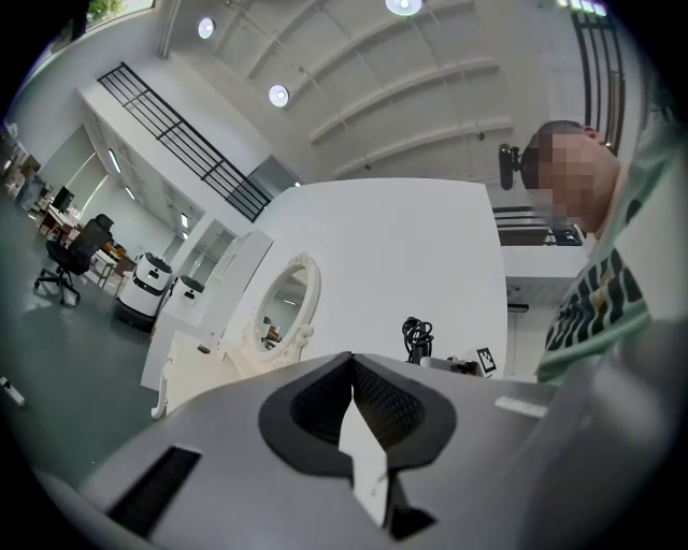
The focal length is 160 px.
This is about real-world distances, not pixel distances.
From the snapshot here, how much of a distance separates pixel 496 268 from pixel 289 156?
17.836 ft

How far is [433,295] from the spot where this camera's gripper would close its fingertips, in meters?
0.510

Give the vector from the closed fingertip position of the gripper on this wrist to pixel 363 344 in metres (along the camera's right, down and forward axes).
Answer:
(0.057, 0.206, 0.458)

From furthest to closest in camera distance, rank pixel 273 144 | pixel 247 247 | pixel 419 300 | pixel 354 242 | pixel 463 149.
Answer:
pixel 273 144 → pixel 463 149 → pixel 247 247 → pixel 354 242 → pixel 419 300

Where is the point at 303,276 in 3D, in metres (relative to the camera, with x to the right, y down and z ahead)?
(-0.273, 0.017, 1.023)

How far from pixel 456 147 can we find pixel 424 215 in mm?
3853

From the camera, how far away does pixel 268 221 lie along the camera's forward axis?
8.286 feet

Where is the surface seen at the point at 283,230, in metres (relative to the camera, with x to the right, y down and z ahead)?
(-0.723, -0.502, 1.765)

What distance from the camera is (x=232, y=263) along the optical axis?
1402mm

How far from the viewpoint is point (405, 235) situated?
29.12 inches

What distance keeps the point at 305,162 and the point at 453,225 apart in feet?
17.387

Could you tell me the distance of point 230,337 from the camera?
46.61 inches

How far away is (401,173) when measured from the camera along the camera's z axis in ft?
12.619

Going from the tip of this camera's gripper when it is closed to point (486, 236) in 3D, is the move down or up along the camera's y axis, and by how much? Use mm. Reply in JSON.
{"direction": "up", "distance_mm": 199}

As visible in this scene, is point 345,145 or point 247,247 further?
point 345,145

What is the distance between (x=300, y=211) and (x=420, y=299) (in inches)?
67.46

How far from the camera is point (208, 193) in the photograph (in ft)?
8.432

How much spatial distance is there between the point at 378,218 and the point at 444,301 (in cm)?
61.4

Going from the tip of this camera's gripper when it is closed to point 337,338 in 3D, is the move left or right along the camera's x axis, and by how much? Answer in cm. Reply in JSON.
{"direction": "left", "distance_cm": 4.6}

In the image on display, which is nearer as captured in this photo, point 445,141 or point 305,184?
point 445,141

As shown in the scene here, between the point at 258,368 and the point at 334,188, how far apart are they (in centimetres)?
171.0

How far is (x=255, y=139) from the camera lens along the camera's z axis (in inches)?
130.79

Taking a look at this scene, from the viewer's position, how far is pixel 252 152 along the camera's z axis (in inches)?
132.13

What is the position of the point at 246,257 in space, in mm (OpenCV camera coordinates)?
(-1021, -172, 1513)

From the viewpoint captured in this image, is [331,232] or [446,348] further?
[331,232]

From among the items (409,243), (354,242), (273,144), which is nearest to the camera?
(409,243)

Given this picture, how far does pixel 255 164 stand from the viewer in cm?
350.6
